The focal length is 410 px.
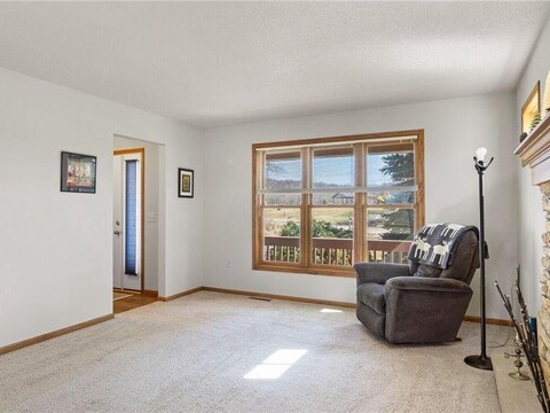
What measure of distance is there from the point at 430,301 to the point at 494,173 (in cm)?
166

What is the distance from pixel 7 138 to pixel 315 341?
3097 millimetres

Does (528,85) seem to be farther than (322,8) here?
Yes

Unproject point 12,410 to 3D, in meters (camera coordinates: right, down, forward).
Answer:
(-1.52, 1.17, 2.28)

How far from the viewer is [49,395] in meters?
2.46

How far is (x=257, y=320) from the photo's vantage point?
4.22 meters

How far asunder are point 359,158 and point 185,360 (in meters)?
3.04

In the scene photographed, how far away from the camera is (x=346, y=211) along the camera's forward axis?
16.4 feet

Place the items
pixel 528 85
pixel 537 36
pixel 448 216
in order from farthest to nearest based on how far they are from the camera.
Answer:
pixel 448 216 > pixel 528 85 > pixel 537 36

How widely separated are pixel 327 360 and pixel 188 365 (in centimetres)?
104

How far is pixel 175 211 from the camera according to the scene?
17.2 feet

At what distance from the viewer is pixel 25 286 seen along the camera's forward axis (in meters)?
3.36

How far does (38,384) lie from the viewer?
2.60 metres

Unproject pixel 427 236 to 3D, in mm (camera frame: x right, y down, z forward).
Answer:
(1432, 285, 3932)

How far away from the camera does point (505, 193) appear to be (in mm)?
4188

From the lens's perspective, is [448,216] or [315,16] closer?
[315,16]

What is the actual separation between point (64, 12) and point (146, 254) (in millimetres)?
3667

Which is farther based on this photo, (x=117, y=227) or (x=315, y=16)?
(x=117, y=227)

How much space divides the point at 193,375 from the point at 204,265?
303cm

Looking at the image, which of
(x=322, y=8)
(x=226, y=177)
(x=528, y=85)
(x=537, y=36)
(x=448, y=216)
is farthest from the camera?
(x=226, y=177)

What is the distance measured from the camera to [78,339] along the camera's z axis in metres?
3.55

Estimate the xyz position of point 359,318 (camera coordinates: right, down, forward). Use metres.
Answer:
(0.79, 1.06, 3.93)

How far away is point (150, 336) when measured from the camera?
3639 millimetres
